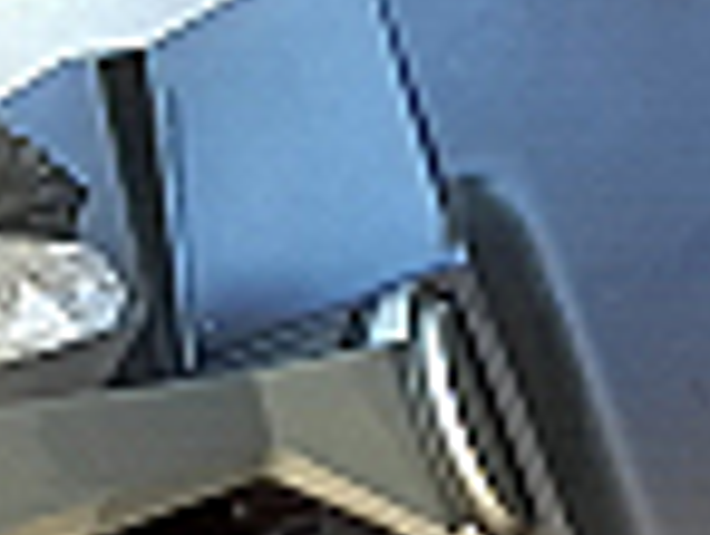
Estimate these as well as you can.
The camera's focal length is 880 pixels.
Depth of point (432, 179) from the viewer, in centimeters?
about 46.6cm

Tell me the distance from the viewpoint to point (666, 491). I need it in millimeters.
about 374mm

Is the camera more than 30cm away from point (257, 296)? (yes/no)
yes

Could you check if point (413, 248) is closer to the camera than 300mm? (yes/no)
no

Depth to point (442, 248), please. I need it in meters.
about 0.454m

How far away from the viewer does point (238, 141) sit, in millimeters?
about 562mm

